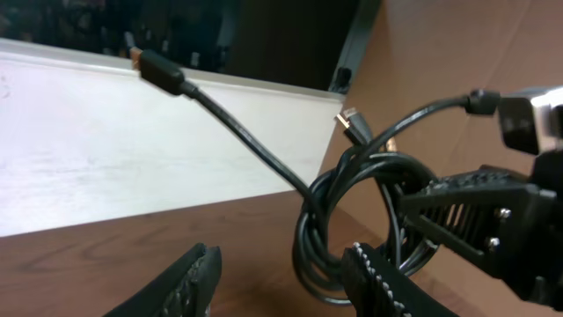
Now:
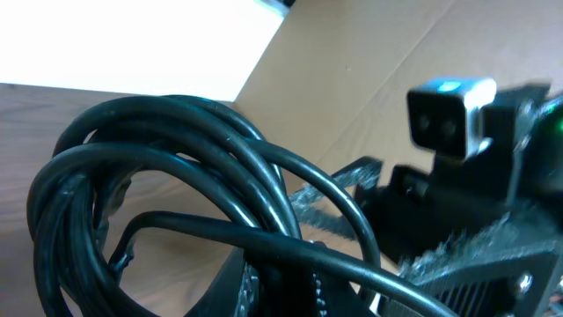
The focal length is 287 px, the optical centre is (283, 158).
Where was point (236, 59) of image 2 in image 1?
[308, 149]
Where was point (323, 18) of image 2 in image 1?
[378, 94]
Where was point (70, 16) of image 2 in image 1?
[183, 154]
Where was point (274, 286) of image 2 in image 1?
moved
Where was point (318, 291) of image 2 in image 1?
on the gripper
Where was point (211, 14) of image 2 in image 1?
[281, 120]
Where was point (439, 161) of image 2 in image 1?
moved
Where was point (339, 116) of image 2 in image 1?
hidden
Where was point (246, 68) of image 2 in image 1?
[319, 154]
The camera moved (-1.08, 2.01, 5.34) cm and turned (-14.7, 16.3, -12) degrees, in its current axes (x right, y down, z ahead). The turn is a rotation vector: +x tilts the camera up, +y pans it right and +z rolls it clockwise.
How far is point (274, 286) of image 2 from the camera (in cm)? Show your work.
In image 1: it moved, so can't triangulate
Depth ≈ 8.2 cm
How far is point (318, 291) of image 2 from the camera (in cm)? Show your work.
In image 1: it moves with the camera, so can't triangulate
Depth ≈ 7.1 cm
